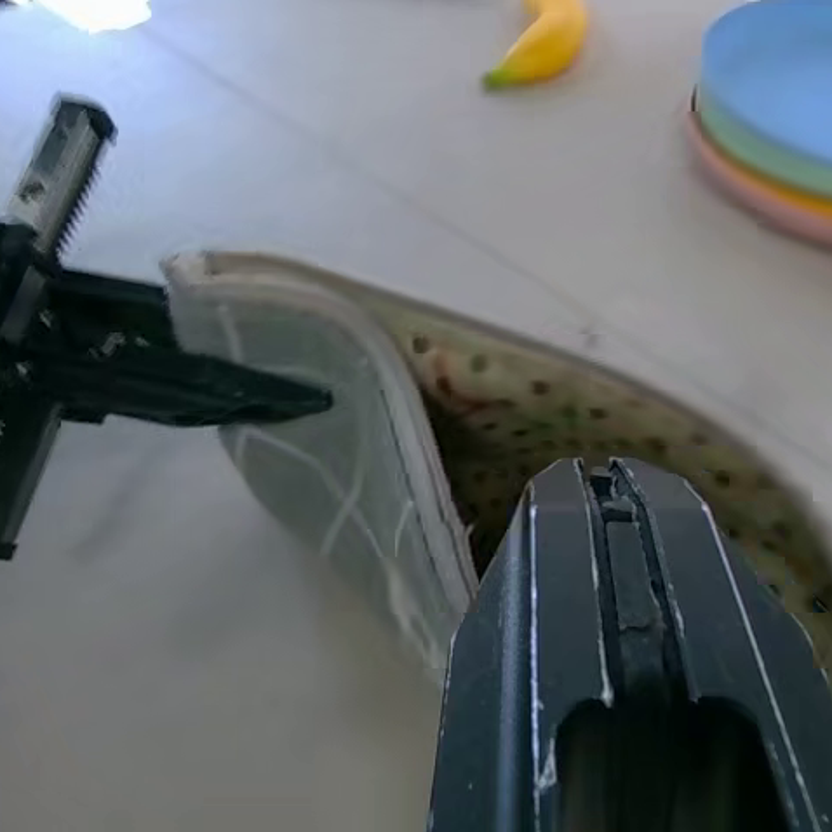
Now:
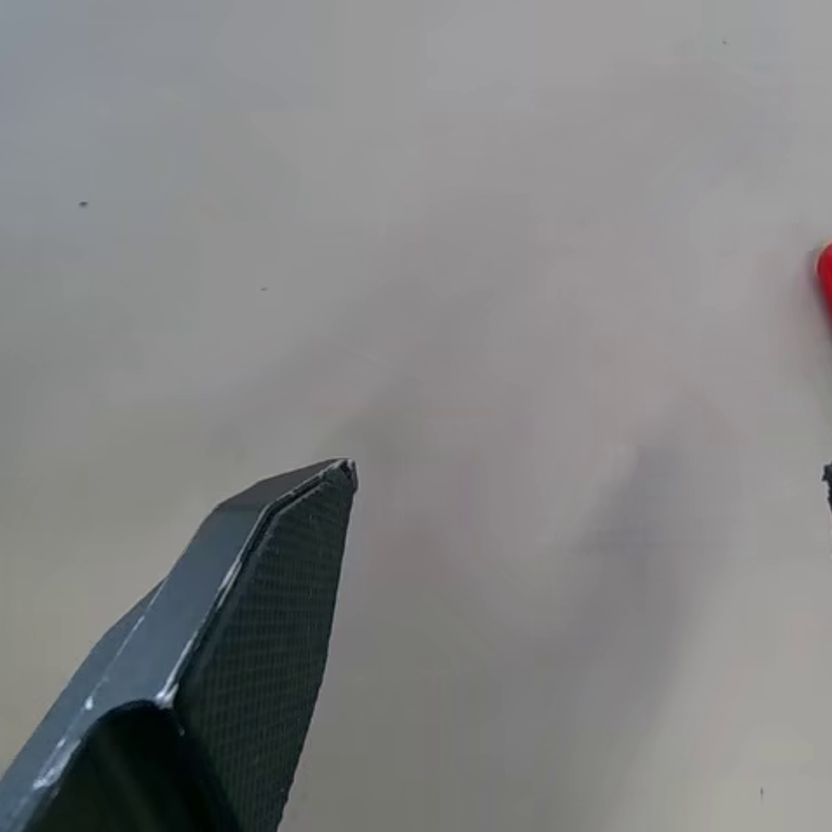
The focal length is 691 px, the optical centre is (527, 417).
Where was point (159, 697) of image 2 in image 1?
on the gripper
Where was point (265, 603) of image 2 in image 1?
on the gripper
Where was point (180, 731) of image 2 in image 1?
on the gripper
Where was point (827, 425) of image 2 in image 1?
out of view
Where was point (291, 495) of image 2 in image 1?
on the gripper
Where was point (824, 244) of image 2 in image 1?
out of view
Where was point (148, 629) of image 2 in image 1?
on the gripper
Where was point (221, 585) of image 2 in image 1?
on the gripper
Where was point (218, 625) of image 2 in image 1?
on the gripper
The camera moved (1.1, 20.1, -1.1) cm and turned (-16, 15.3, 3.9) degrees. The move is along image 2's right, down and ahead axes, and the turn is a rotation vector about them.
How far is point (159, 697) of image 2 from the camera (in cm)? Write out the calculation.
Same point in image 1: it moves with the camera, so can't triangulate
Depth by eye: about 5.5 cm
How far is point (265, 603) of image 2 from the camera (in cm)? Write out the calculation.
Same point in image 1: it moves with the camera, so can't triangulate
Depth by eye: about 6.8 cm
